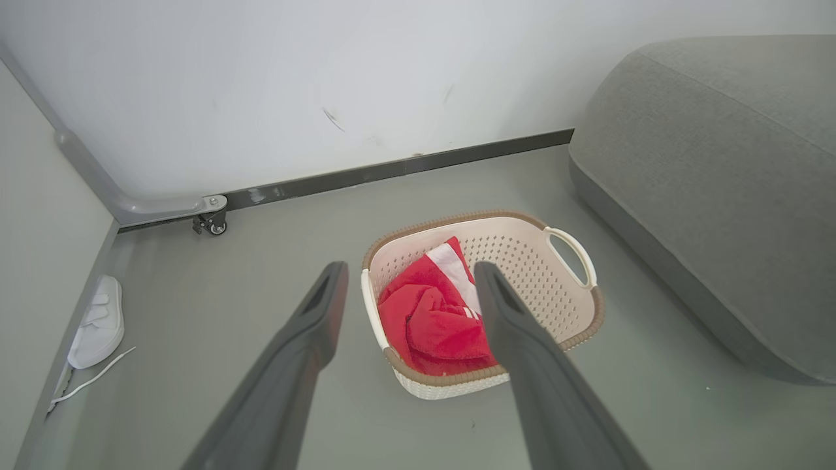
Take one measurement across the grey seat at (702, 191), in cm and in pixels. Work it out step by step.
True size: about 45.6 cm
Edge pixels: (702, 38), (702, 320)
Size in the image = 320 - 38 = 282 px
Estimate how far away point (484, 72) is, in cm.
70.9
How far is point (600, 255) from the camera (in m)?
0.656
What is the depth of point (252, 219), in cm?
71.7
